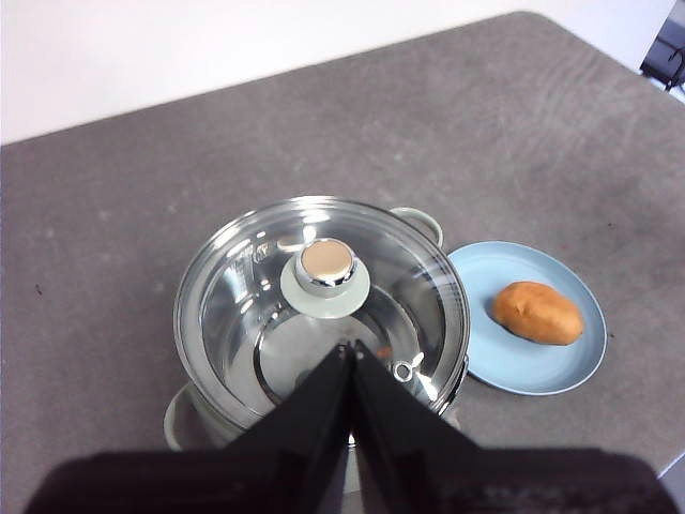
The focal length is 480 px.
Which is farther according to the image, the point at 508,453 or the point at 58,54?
the point at 58,54

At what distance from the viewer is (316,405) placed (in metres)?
0.094

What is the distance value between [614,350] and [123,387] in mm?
538

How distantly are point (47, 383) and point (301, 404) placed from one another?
50.3 cm

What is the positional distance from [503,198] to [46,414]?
0.615 m

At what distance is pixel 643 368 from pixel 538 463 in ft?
1.944

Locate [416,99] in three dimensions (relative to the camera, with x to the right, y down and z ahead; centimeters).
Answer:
(11.6, -27.7, 85.1)

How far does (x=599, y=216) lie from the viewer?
696mm

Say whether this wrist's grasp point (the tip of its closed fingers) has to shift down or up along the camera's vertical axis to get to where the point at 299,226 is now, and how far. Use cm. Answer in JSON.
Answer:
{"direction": "up", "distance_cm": 5.7}

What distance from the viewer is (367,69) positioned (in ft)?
2.950

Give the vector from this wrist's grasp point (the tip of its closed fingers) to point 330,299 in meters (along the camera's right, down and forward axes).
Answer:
(-0.016, 0.006, 0.246)

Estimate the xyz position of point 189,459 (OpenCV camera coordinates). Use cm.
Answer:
(-1.9, 2.3, 5.6)

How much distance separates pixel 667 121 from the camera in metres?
0.856

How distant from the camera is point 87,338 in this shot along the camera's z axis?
52.3cm

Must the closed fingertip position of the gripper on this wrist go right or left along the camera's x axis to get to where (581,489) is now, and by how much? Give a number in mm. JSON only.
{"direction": "right", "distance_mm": 25}

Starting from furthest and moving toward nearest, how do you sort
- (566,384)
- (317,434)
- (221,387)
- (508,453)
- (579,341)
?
(579,341) → (566,384) → (221,387) → (317,434) → (508,453)

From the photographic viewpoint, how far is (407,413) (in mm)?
90

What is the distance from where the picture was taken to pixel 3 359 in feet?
1.647

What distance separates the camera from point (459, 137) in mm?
790

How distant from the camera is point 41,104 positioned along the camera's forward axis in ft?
2.242

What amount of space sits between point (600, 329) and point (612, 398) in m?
0.077

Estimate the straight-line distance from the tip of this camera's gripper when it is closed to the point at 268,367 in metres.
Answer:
0.352

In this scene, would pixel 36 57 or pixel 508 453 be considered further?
pixel 36 57

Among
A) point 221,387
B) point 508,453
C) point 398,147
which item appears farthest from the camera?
point 398,147

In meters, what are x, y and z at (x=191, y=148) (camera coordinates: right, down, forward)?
(-0.237, -0.162, 0.725)

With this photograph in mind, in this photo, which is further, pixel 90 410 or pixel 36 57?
pixel 36 57

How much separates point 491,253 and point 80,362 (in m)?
0.488
